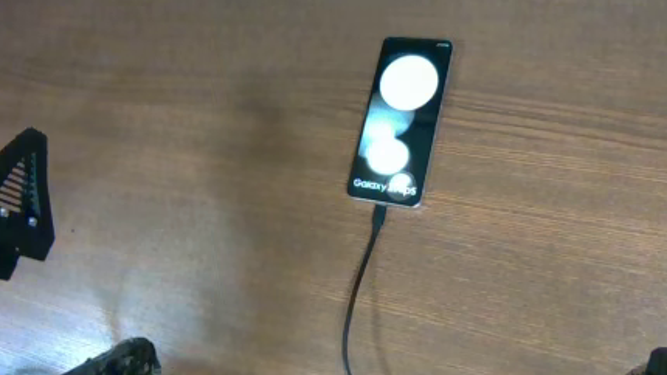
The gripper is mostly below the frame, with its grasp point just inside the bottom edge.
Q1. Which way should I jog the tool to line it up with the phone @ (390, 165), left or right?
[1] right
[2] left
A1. 2

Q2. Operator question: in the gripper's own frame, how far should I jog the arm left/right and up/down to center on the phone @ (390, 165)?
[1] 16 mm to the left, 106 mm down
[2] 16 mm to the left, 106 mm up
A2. 1

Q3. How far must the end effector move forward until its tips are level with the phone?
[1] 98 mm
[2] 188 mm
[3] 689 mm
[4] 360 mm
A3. 4

